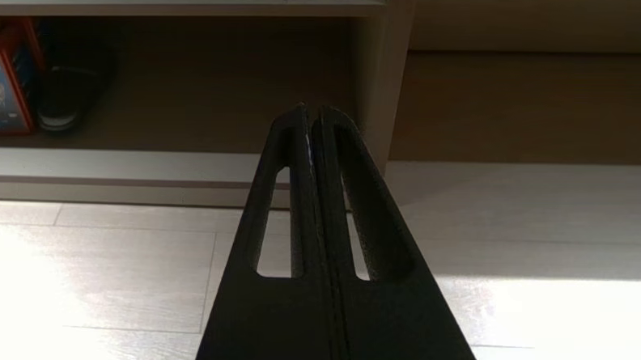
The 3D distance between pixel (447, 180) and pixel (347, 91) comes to 276 millimeters.
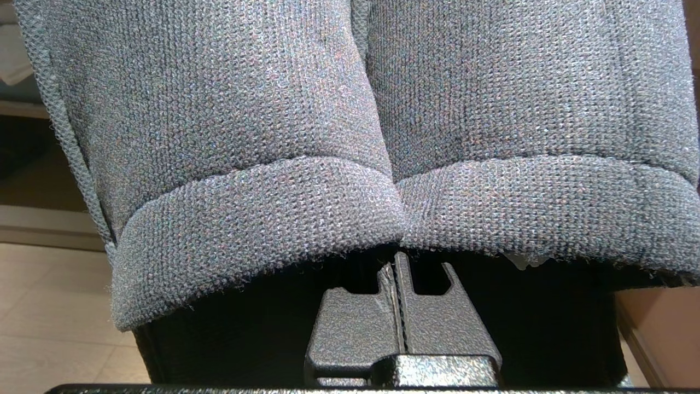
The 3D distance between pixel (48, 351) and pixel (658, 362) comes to 1343 millimeters.
